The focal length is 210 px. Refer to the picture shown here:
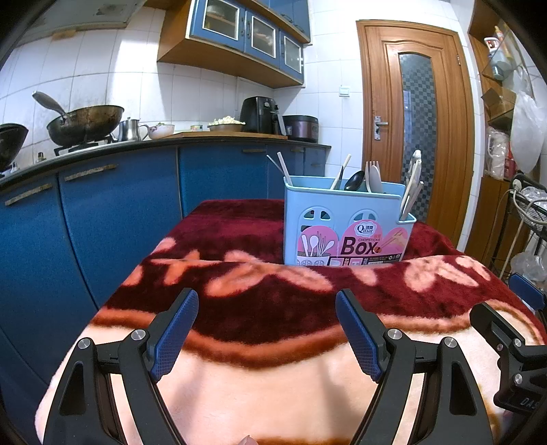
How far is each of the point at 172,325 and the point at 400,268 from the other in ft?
0.926

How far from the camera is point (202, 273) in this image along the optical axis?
0.797ft

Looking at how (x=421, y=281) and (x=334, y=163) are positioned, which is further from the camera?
(x=334, y=163)

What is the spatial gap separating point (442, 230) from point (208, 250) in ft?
5.220

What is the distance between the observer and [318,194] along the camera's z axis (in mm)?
228

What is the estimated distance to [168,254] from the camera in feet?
0.969

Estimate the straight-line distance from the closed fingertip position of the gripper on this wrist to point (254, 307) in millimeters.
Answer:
73

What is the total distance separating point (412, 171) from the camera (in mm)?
259

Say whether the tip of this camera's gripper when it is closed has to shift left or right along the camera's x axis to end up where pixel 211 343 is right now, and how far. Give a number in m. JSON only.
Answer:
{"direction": "left", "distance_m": 0.046}

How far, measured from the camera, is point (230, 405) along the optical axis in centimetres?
10.2

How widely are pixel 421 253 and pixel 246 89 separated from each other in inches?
62.25

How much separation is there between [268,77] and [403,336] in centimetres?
170.1

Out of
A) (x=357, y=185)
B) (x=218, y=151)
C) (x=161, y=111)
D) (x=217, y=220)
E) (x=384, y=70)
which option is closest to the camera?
(x=357, y=185)

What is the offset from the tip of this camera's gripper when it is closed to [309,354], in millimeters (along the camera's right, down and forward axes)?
(32, 58, 13)

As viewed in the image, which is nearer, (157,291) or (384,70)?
(157,291)

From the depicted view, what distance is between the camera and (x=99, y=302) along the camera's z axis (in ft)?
1.491

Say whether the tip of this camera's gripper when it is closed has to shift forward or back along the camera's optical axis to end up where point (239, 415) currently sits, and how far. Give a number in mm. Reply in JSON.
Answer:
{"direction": "back", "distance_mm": 35}

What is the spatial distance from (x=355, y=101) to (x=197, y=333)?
5.477 ft

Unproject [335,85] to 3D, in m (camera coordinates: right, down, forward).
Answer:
(0.508, -1.138, 1.270)

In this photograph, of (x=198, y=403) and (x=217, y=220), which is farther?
(x=217, y=220)

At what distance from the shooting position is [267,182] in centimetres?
100.1

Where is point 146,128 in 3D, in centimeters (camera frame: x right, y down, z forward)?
(-59.2, -51.0, 80.1)

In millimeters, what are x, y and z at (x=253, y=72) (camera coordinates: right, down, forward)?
(-106, -1113, 1139)

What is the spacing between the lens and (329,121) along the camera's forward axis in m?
1.415

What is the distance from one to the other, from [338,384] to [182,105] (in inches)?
52.44

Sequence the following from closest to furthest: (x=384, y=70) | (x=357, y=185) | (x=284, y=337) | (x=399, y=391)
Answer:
(x=399, y=391) → (x=284, y=337) → (x=357, y=185) → (x=384, y=70)

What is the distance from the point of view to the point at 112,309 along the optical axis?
17.0 cm
